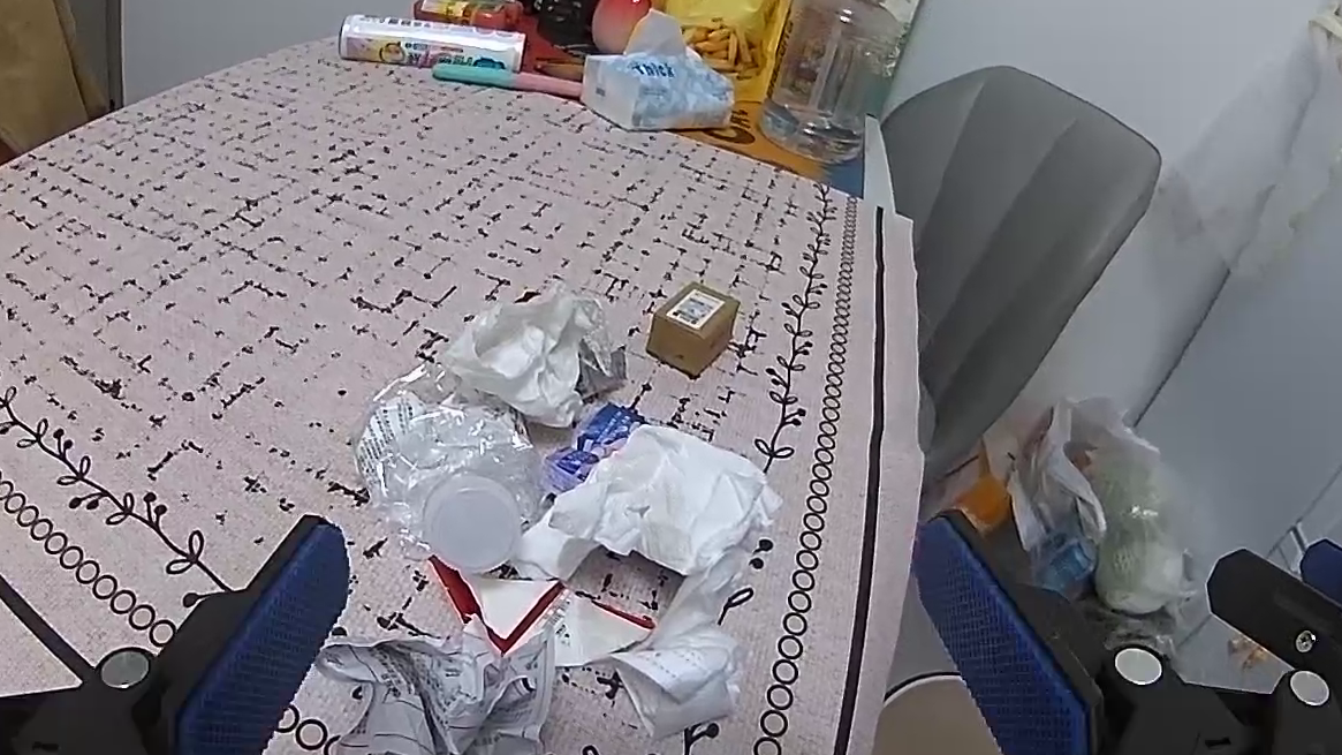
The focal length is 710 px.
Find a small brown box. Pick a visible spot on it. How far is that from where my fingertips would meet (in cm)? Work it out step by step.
Where the fingertips would meet: pixel (626, 506), depth ≈ 13.1 cm
Small brown box: pixel (694, 326), depth ≈ 36.4 cm
Ahead = object depth − fingertip depth = 36.4 − 13.1 = 23.3 cm
Right of the fingertips ≈ 3.4 cm
Down from the fingertips ≈ -3.2 cm
Total distance = √(ahead² + right² + down²) = √(23.3² + 3.4² + (-3.2)²) = 23.8 cm
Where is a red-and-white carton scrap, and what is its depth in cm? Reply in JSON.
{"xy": [513, 602], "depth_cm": 24.2}
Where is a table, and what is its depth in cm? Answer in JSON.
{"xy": [52, 299], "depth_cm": 29.9}
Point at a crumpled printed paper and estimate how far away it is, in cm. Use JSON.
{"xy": [438, 723], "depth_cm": 15.1}
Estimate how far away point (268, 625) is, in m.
0.08
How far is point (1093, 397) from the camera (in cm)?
115.3
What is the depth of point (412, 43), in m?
0.68
